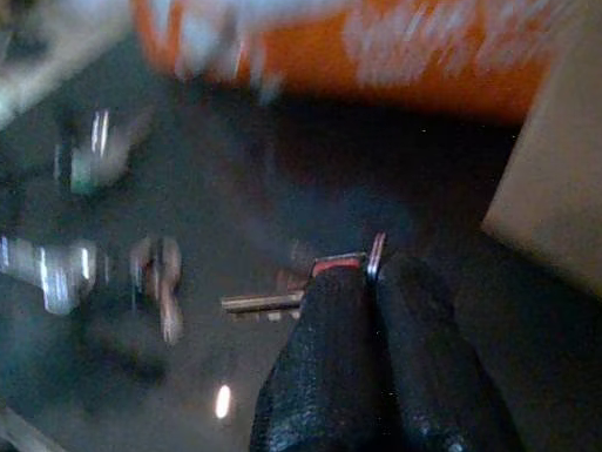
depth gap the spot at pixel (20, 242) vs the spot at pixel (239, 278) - 36 mm
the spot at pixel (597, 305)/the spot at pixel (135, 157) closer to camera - The spot at pixel (597, 305)
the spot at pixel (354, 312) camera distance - 75 mm
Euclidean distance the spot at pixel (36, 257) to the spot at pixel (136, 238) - 51 mm
